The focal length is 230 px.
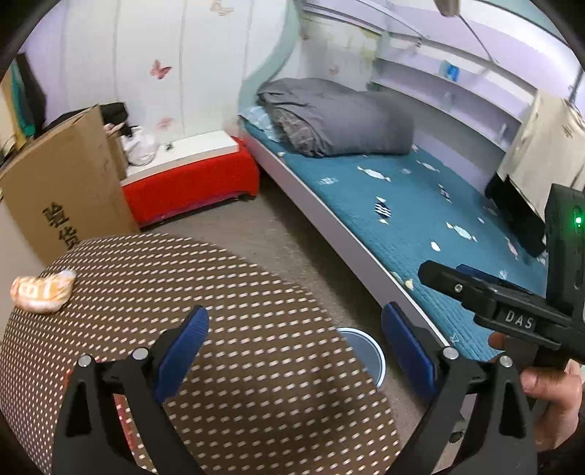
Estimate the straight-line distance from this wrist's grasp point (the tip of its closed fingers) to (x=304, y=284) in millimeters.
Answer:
947

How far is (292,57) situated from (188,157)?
98.0cm

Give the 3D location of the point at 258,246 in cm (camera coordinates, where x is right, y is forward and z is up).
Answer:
(-19.3, 119.4, -1.3)

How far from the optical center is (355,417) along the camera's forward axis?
0.146 metres

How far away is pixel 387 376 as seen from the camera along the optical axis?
30.80 inches

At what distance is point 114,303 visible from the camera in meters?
0.186

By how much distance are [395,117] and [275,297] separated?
1.329 metres

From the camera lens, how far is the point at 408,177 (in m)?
1.057

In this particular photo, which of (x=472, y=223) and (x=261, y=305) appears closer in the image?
(x=261, y=305)

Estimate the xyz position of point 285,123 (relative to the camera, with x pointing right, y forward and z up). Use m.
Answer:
(-0.045, 0.973, 0.580)

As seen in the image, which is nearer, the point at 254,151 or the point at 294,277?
the point at 294,277

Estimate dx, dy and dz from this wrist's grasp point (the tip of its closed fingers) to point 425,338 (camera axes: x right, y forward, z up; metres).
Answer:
(0.055, -0.054, -0.005)

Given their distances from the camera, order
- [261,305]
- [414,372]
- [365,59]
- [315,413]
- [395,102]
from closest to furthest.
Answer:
[414,372], [315,413], [261,305], [395,102], [365,59]

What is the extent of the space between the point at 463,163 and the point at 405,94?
0.687 m

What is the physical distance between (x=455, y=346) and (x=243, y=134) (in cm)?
155.8

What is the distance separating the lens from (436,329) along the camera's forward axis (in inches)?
20.45

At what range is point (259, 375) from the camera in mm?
168

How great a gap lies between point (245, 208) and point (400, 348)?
1.368 meters

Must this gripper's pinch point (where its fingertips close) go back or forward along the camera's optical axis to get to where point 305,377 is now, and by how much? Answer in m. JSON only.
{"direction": "forward", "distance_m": 0.040}

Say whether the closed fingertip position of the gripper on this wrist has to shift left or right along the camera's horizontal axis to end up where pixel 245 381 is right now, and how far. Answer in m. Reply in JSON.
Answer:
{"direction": "left", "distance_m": 0.041}

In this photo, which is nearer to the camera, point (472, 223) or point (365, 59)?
point (472, 223)

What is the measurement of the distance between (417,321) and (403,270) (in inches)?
6.47

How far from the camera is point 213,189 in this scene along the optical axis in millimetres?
1211

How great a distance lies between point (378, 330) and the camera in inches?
36.43

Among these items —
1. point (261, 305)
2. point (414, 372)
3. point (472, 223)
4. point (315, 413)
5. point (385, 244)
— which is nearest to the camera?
point (414, 372)

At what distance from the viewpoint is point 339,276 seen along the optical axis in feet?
3.648

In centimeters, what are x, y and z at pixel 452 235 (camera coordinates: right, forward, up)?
(66.6, 77.5, 3.8)
